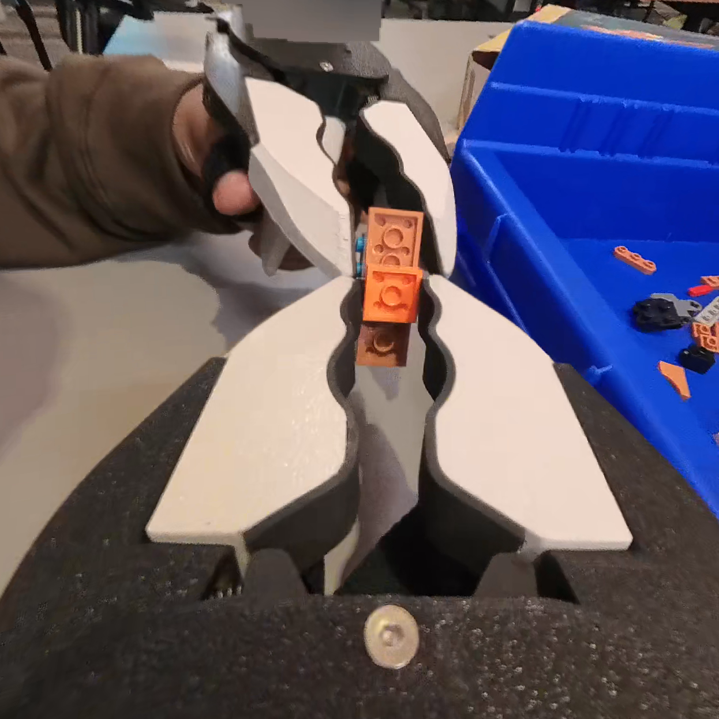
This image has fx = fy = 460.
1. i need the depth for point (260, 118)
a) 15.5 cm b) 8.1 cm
a)
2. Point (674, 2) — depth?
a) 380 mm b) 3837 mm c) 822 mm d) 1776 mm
d)
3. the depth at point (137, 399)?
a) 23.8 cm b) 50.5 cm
a)
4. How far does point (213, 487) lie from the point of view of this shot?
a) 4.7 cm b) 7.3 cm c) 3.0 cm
b)
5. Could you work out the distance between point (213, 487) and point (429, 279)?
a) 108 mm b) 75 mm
b)
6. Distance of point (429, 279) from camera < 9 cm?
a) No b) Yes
a)
